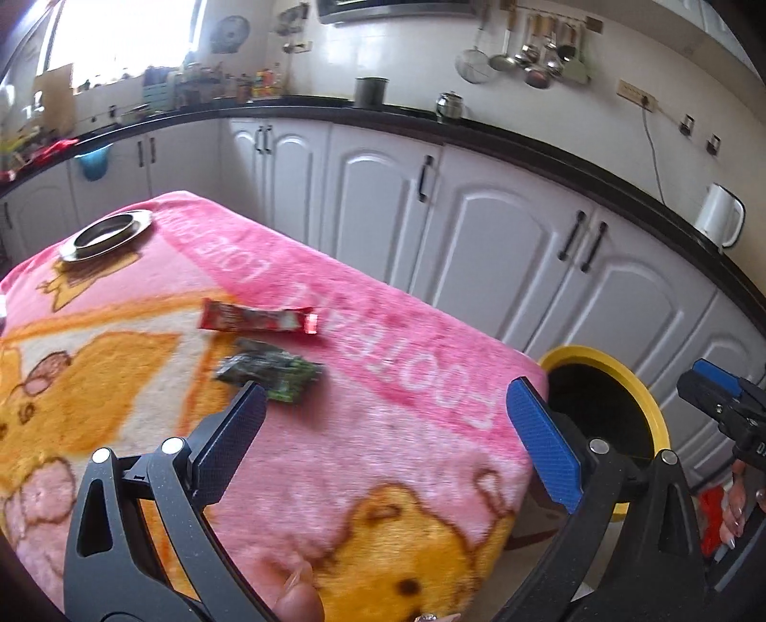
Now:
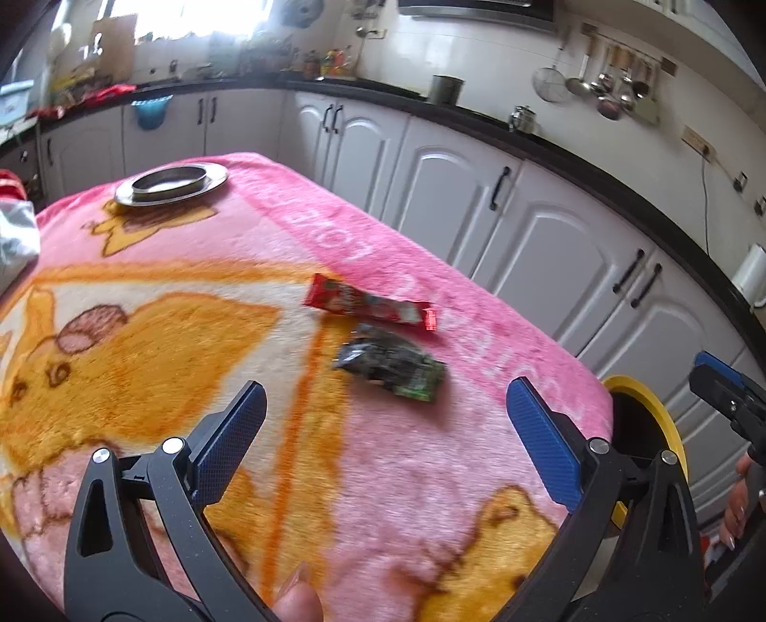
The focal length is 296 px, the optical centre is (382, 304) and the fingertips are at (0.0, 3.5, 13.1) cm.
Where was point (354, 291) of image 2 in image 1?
[234, 308]
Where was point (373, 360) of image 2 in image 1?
[242, 369]
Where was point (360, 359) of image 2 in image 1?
[232, 369]
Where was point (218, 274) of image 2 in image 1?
[136, 312]
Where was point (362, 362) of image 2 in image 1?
[233, 372]
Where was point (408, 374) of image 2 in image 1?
[272, 378]
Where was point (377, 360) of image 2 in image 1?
[246, 369]
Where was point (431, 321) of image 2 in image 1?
[311, 325]
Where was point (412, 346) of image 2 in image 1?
[281, 352]
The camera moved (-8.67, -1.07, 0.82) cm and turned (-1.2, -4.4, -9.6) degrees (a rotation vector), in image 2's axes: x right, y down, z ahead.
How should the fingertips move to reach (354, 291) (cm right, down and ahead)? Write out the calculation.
Match in image 1: (234, 308)
Lens distortion: too large to triangulate
Estimated depth ≈ 23.5 cm
Right of the camera = (x - centre x) × depth / focal length = (354 - 382) × 23.5 / 296 = -2.2 cm
Down from the camera = (y - centre y) × depth / focal length = (291 - 304) × 23.5 / 296 = -1.0 cm
Offset = (right, down, depth) - fingertips = (-2.2, -1.0, 23.5) - (0.0, 3.5, 13.1) = (-2.2, -4.5, 10.4) cm
Would closing now pinch that exact spot? no
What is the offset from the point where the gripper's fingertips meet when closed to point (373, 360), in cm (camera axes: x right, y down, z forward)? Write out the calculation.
Match in image 1: (242, 369)
Lens distortion: too large to triangulate
Estimated depth ≈ 19.6 cm
Right of the camera = (x - centre x) × depth / focal length = (373 - 382) × 19.6 / 296 = -0.6 cm
Down from the camera = (y - centre y) × depth / focal length = (360 - 304) × 19.6 / 296 = 3.7 cm
Offset = (right, down, depth) - fingertips = (-0.6, 3.7, 19.6) - (0.0, 3.5, 13.1) = (-0.6, 0.2, 6.5) cm
Would closing now pinch that exact spot? no
